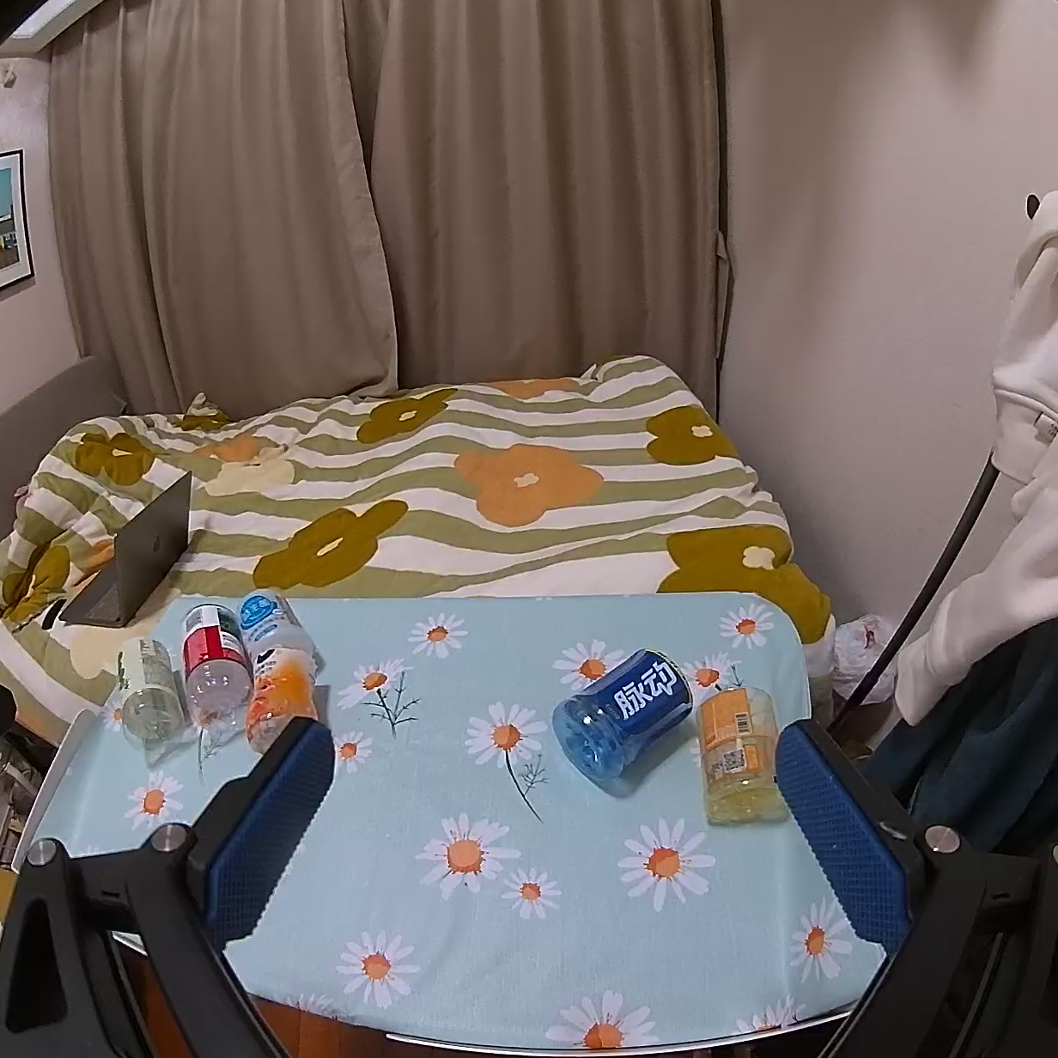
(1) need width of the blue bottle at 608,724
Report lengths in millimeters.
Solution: 58 millimeters
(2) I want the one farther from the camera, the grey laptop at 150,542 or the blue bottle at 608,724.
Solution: The grey laptop
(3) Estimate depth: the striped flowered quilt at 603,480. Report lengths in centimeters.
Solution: 102 centimeters
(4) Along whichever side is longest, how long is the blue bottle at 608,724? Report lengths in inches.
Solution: 4 inches
